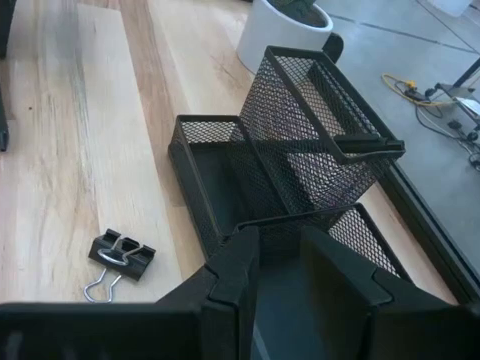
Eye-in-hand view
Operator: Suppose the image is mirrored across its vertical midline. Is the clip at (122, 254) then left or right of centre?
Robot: right
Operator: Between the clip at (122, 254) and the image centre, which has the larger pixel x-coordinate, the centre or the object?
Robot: the centre
